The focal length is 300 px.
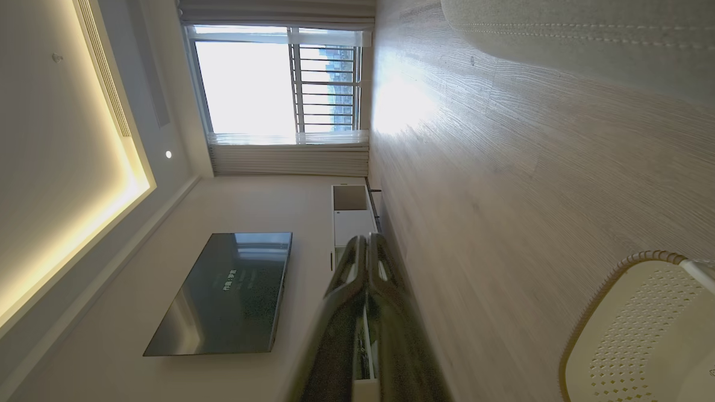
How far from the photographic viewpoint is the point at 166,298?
217.2 cm

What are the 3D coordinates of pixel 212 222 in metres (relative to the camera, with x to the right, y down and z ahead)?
(-1.417, 0.214, 2.953)

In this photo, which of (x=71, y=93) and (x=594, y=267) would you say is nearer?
(x=594, y=267)

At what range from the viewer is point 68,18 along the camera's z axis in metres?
2.316

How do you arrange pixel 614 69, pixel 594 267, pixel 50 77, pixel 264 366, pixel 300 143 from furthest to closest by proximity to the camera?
1. pixel 300 143
2. pixel 50 77
3. pixel 264 366
4. pixel 594 267
5. pixel 614 69

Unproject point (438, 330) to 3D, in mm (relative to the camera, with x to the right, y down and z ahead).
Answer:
(385, 614, 1413)

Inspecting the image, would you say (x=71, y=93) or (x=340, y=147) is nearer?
(x=71, y=93)

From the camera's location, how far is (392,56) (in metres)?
2.206

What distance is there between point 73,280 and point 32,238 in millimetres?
402

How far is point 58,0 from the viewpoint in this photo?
2.194 meters

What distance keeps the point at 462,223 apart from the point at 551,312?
0.488 m

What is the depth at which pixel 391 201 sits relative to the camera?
7.961 ft

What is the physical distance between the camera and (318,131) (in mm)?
3756

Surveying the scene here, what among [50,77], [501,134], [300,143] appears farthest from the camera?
[300,143]

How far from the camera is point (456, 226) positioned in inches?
46.52

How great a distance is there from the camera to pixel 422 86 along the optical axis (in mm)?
1526

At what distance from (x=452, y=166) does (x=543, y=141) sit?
0.526 meters

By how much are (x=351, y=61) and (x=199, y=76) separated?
1739 mm

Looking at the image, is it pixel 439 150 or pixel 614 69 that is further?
pixel 439 150

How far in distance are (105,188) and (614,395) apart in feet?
11.641

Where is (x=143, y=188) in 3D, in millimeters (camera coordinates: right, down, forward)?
(-2171, -122, 3037)

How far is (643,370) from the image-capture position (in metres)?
0.401

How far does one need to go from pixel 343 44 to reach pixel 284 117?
43.35 inches
